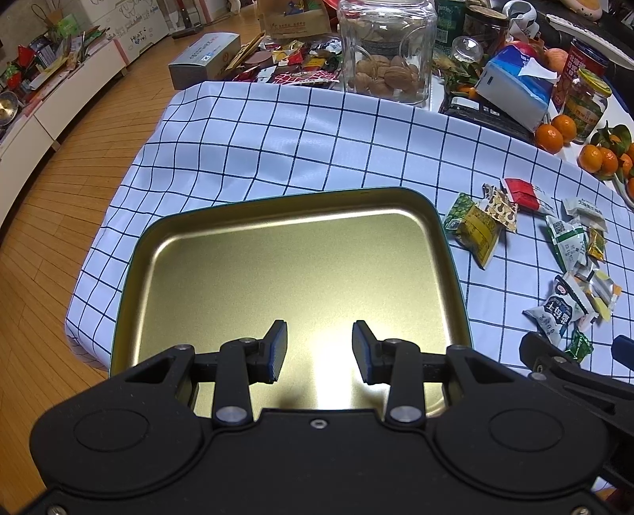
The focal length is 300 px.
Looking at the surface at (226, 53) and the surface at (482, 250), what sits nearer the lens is the surface at (482, 250).
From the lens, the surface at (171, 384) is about 6.8 centimeters away.
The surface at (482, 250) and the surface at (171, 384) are 26.4 centimeters apart.
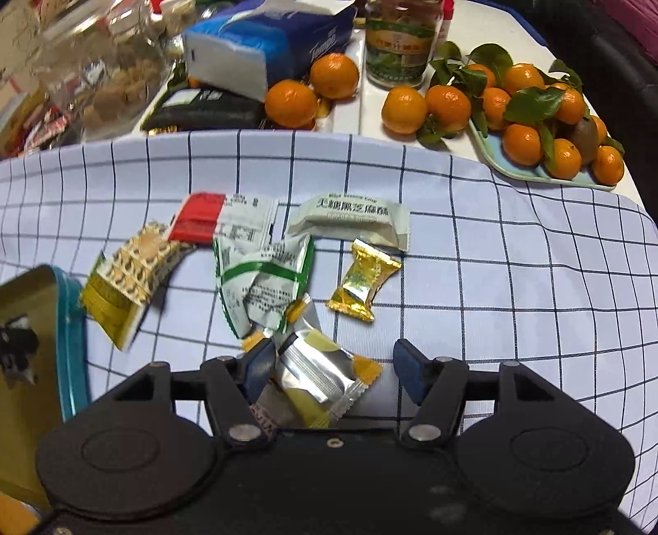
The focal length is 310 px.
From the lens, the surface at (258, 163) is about 21.1 centimeters away.
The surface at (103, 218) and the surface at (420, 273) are 26.9 centimeters apart.
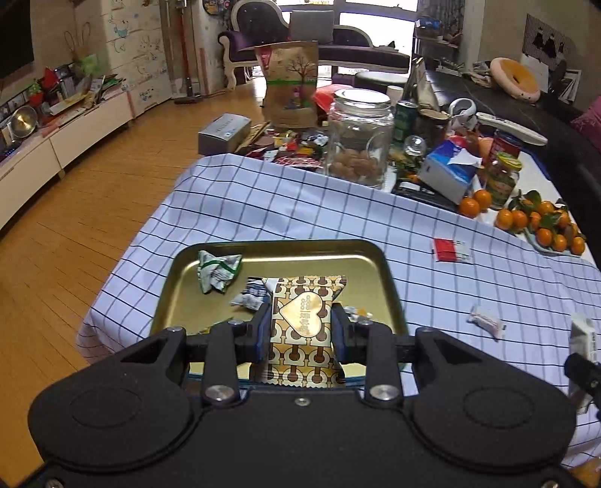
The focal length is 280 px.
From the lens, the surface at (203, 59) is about 187.3 centimeters away.
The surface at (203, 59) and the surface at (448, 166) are 229.1 centimeters apart.
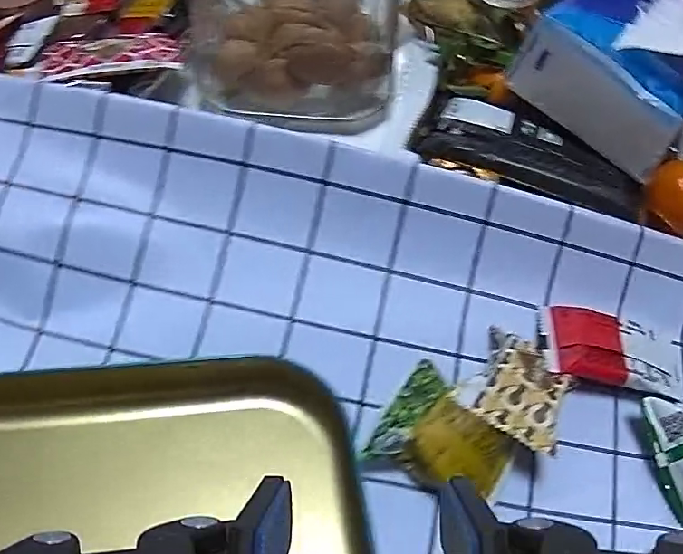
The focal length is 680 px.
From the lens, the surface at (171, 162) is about 33.1 centimeters away.
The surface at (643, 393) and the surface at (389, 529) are 14.6 centimeters apart.
